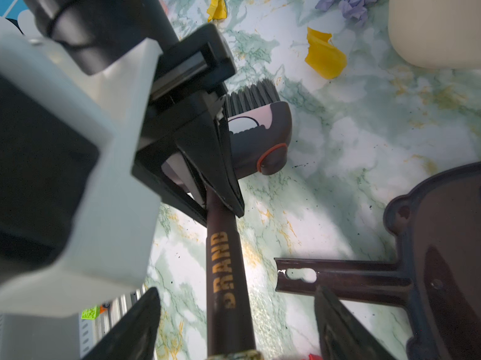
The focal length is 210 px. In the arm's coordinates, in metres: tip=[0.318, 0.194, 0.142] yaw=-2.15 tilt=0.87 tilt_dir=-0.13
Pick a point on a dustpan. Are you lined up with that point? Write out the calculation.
Dustpan: at (452, 255)
Spot straight below the gripper: (251, 288)
Error right in the picture ≈ 0.120 m
Error up in the picture ≈ 0.013 m
Picture right, in the arm's axes = (cos(yaw), sin(yaw)) = (cos(-2.15), sin(-2.15)) = (-0.547, -0.837)
Picture up, in the arm's axes = (-sin(yaw), cos(yaw)) = (0.837, -0.547)
Move = error right × picture right + error up × picture up = 0.120 × (-0.547, -0.837) + 0.013 × (0.837, -0.547) = (-0.055, -0.108) m
New position = tip + move = (0.318, 0.194) + (-0.055, -0.108) = (0.263, 0.086) m
Distance to move = √((-0.055)² + (-0.108)²) = 0.121 m
Lined up (within 0.02 m)? 0.121 ≥ 0.02, so no
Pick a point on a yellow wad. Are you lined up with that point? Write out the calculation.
Yellow wad: at (324, 57)
Spot straight below the gripper: (251, 288)
Error right in the picture ≈ 0.054 m
Error up in the picture ≈ 0.200 m
Picture right, in the arm's axes = (cos(yaw), sin(yaw)) = (cos(-2.15), sin(-2.15)) = (-0.547, -0.837)
Picture up, in the arm's axes = (-sin(yaw), cos(yaw)) = (0.837, -0.547)
Move = error right × picture right + error up × picture up = 0.054 × (-0.547, -0.837) + 0.200 × (0.837, -0.547) = (0.138, -0.155) m
New position = tip + move = (0.318, 0.194) + (0.138, -0.155) = (0.456, 0.039) m
Distance to move = √(0.138² + (-0.155)²) = 0.208 m
Lined up (within 0.02 m)? 0.208 ≥ 0.02, so no
